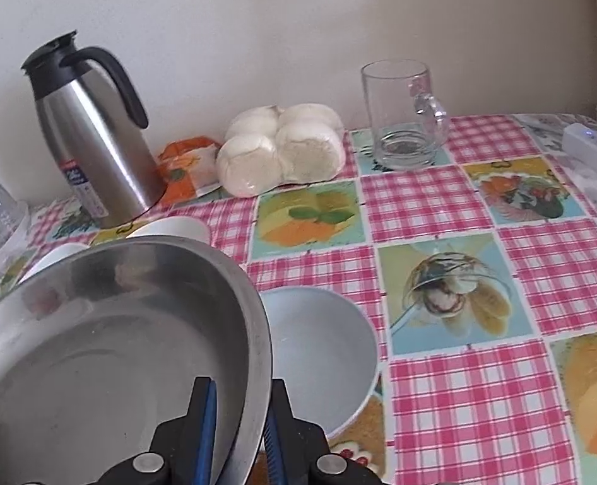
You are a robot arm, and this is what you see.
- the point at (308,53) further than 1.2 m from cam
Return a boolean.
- False
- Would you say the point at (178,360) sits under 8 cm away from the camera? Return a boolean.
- False
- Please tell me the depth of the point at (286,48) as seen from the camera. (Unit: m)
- Looks like 0.518 m.
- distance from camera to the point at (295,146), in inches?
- The point at (295,146) sits about 16.7 in away.
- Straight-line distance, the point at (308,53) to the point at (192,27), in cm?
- Approximately 17.3 cm.
